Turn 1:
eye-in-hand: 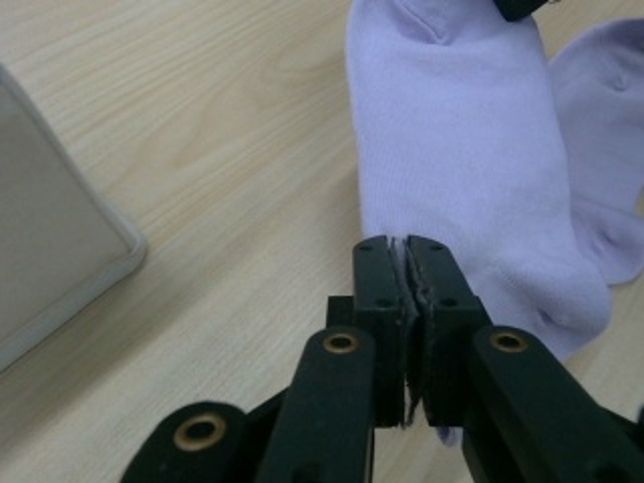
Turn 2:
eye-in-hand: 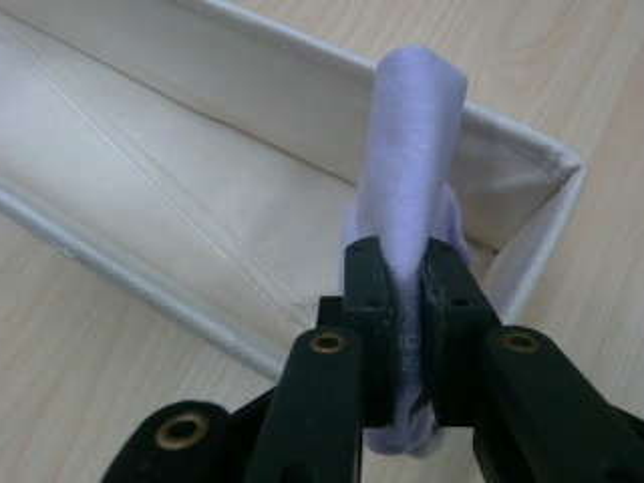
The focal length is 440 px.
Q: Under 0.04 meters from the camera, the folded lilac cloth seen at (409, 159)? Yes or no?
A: no
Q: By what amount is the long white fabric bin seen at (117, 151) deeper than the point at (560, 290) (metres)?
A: 0.056 meters
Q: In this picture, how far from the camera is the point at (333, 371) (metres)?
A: 0.063 meters
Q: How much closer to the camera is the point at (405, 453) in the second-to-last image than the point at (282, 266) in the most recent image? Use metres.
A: 0.076 meters
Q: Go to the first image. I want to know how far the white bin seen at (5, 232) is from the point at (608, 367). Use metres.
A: 0.220 meters
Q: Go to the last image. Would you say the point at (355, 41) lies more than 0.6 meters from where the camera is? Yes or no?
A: no
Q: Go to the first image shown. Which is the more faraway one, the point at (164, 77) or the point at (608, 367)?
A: the point at (164, 77)
